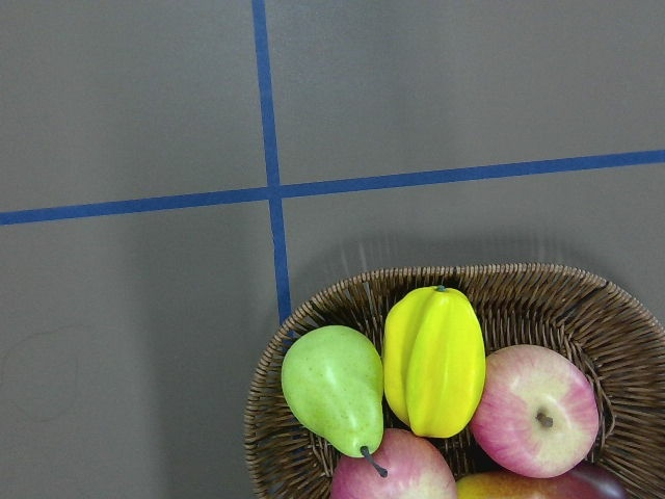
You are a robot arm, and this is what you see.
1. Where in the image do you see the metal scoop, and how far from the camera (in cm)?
not visible
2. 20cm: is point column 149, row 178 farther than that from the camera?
yes
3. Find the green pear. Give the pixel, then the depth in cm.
column 333, row 390, 30.0cm
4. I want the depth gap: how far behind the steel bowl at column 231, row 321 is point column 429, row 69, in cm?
not in frame
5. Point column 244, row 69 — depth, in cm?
38.4cm
